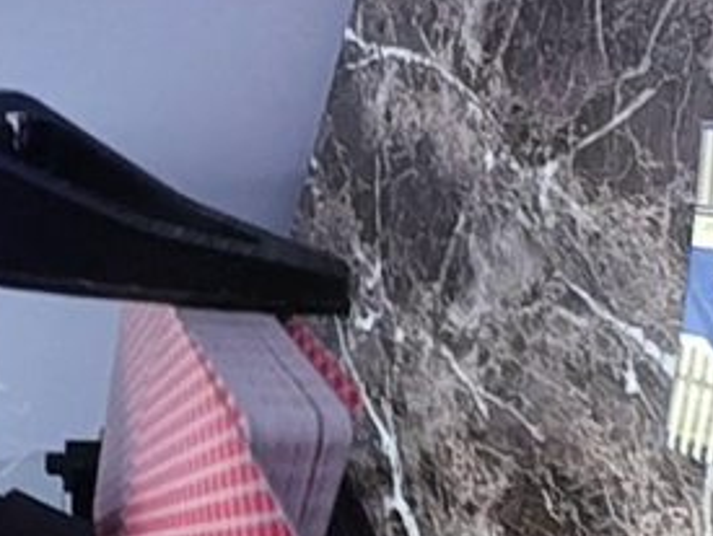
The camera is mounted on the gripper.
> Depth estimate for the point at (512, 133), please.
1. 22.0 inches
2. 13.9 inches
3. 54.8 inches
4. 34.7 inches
2.
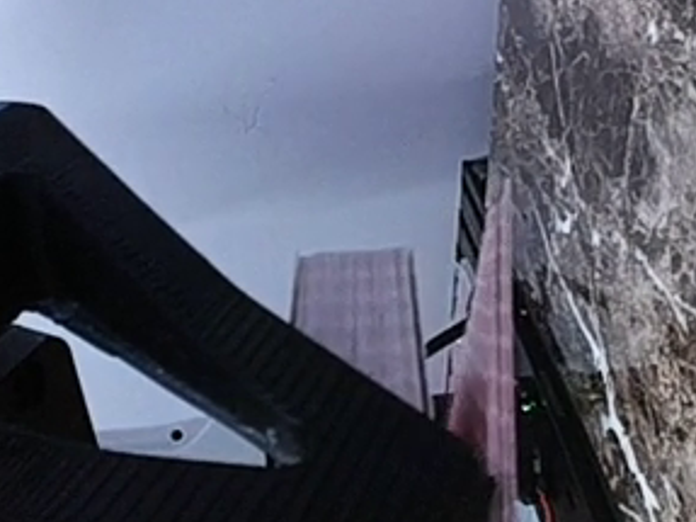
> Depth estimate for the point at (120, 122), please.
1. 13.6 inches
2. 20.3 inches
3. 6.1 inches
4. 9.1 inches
2.
